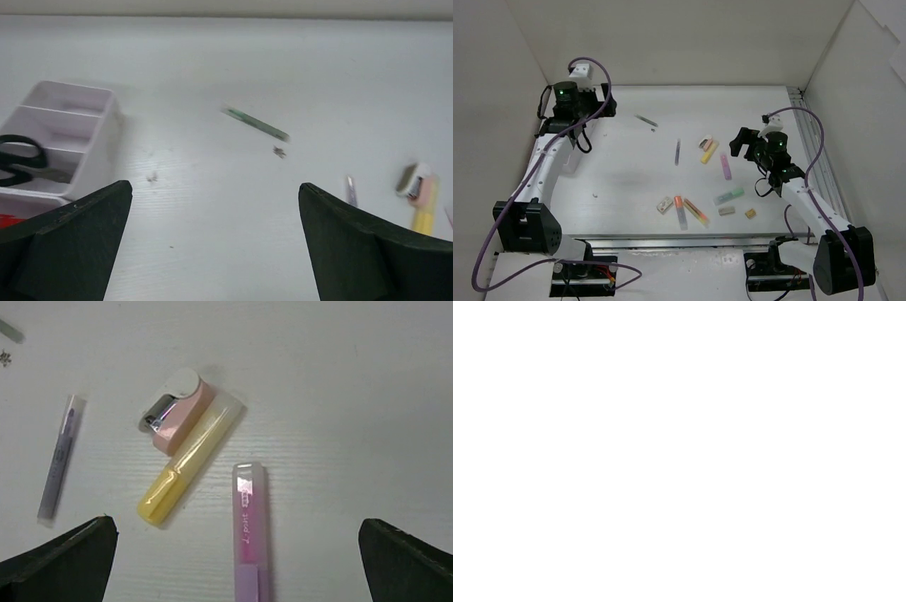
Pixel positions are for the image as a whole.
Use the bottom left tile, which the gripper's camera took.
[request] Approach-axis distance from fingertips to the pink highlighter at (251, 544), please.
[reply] Something like 0.065 meters.
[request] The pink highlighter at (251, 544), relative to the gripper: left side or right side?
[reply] Right.
